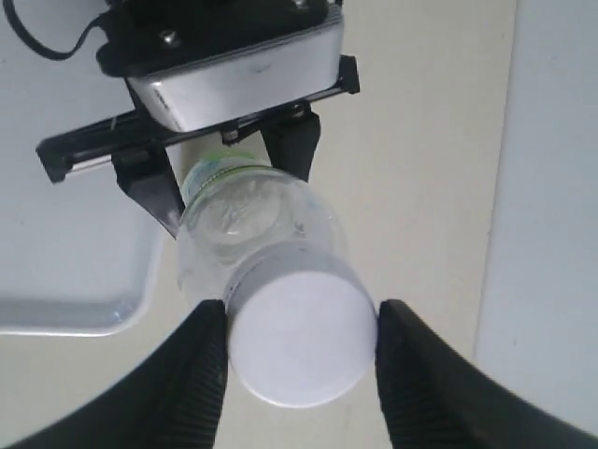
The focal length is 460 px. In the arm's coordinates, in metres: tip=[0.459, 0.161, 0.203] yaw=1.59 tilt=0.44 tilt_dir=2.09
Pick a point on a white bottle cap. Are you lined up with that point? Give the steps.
White bottle cap: at (299, 341)
Where the gripper would land: (174, 206)
Gap right in the picture ≈ -0.011 m (measured in the arm's xy plane; from this camera angle, the point appears right of the landing spot)
Gap up in the picture ≈ 0.009 m (measured in the arm's xy plane; from this camera angle, the point appears below the landing spot)
Picture right, in the arm's axes = (cos(yaw), sin(yaw)) = (cos(1.59), sin(1.59)) = (-0.019, 1.000)
Picture up, in the arm's axes = (-sin(yaw), cos(yaw)) = (-1.000, -0.019)
Move = gap right × picture right + gap up × picture up = -0.011 × (-0.019, 1.000) + 0.009 × (-1.000, -0.019) = (-0.009, -0.011) m
Target = tip + move = (0.459, 0.161) + (-0.009, -0.011) = (0.450, 0.150) m
Distance to move = √((-0.009)² + (-0.011)²) = 0.014 m
Lined up (within 0.02 m)? 0.014 < 0.02, so yes
